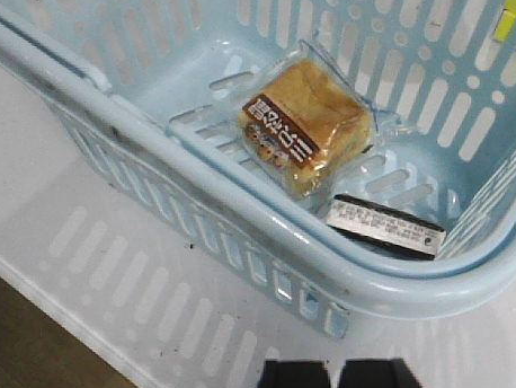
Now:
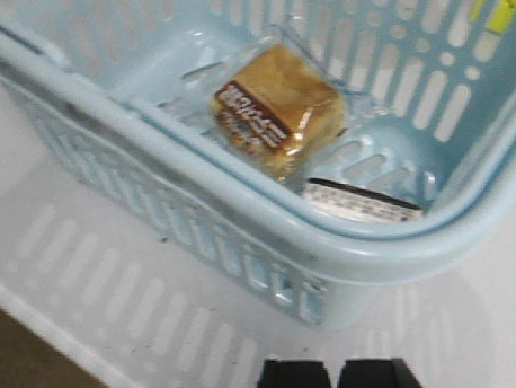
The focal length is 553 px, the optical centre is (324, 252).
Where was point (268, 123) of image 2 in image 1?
[296, 138]
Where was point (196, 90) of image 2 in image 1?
[224, 100]
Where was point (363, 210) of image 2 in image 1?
[387, 229]
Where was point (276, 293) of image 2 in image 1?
[301, 307]
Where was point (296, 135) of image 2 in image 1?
[323, 152]
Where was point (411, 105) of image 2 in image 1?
[436, 124]
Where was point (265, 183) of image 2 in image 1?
[299, 214]
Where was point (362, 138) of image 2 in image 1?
[386, 153]
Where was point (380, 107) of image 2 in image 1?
[405, 125]
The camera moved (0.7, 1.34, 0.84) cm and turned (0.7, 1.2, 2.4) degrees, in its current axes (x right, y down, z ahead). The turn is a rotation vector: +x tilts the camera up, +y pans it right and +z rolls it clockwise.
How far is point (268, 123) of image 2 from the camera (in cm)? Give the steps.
Same point in image 1: (296, 138)
Lens distortion: small
Without the rotation = (296, 138) rotated by (-0.7, -1.2, -2.4) degrees = (280, 146)
Parallax in y = 146 − 123 = 23 px
Pixels from centre = 146 − 252 = -106 px
Depth = (focal length × move down − pixels from centre × move ahead) ÷ parallax = (553 × 1.34 − (-106) × 0.84) ÷ 23 = (741.02 − (-89.04)) ÷ 23 = 830.06 ÷ 23 = 36.1 cm
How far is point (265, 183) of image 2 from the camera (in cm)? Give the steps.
Same point in image 1: (299, 214)
Lens distortion: small
Without the rotation = (299, 214) rotated by (-0.7, -1.2, -2.4) degrees = (286, 222)
Parallax in y = 222 − 183 = 39 px
Pixels from centre = 222 − 252 = -30 px
Depth = (focal length × move down − pixels from centre × move ahead) ÷ parallax = (553 × 1.34 − (-30) × 0.84) ÷ 39 = (741.02 − (-25.2)) ÷ 39 = 766.22 ÷ 39 = 19.6 cm
